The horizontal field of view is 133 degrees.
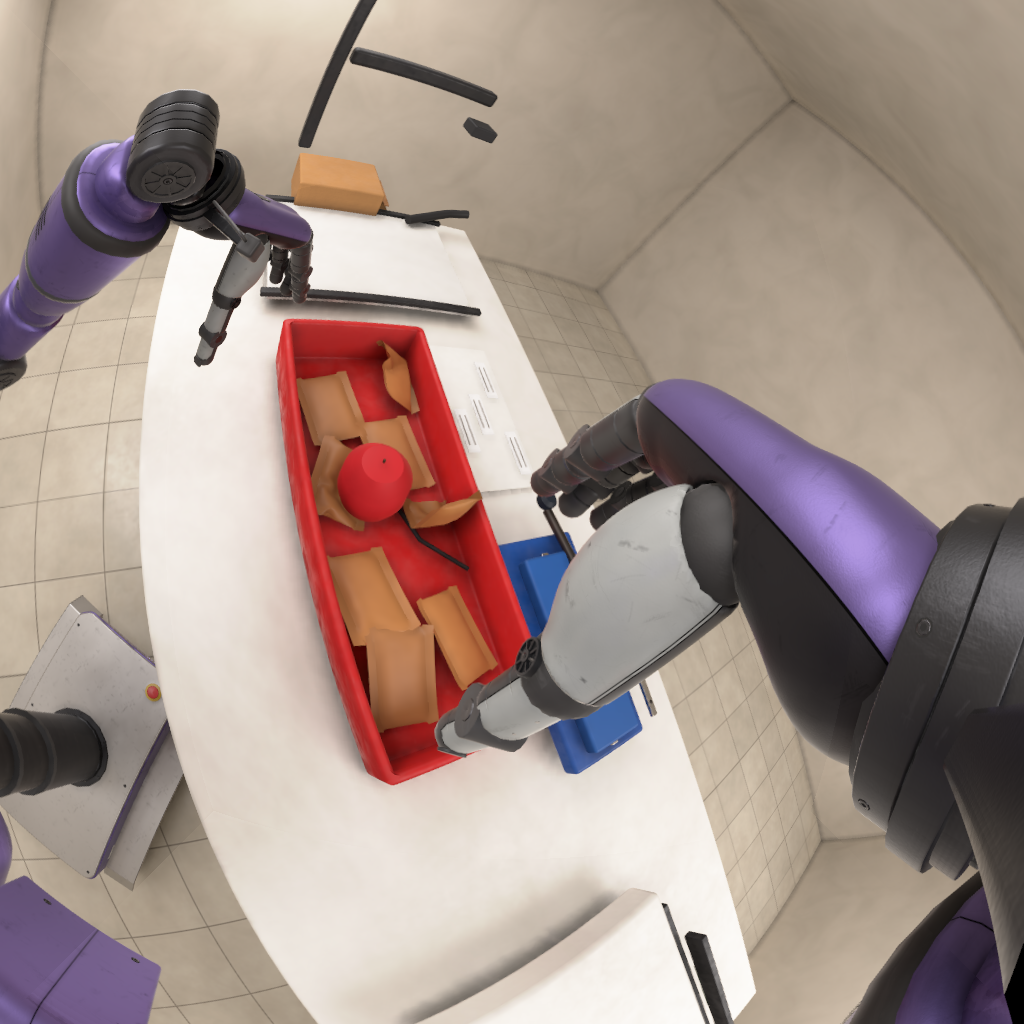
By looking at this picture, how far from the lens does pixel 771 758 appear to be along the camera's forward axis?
233.0cm

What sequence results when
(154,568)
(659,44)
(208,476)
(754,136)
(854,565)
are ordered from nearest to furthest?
1. (854,565)
2. (154,568)
3. (208,476)
4. (659,44)
5. (754,136)

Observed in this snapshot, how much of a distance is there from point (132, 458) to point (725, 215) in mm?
3919

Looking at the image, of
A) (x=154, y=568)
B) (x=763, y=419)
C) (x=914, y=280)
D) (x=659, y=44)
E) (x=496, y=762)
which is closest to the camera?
(x=763, y=419)

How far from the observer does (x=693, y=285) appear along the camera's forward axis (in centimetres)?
294.6

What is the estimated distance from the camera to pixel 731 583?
0.12m

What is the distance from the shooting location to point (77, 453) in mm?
1061

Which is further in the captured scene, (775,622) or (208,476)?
(208,476)

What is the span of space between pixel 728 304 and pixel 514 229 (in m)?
1.66

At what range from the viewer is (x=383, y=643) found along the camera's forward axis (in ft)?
2.27

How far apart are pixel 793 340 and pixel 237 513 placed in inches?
125.26

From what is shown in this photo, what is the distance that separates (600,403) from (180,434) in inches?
100.59

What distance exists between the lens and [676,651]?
0.13m

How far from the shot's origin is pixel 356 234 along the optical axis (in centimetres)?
115.3

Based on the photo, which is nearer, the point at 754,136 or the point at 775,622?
the point at 775,622

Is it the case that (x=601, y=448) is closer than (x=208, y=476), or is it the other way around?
(x=601, y=448)

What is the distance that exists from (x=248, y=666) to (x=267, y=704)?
0.07 m

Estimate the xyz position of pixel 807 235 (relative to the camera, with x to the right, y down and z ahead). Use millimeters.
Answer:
(2025, -1895, 2132)

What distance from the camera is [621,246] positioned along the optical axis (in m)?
3.20

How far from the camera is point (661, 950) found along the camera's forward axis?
57.6cm

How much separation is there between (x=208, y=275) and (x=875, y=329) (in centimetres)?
330.5

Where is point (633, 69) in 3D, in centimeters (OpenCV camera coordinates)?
(72.7, -264.7, 161.9)

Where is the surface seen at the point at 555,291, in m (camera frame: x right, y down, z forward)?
(0.354, -1.792, 3.278)
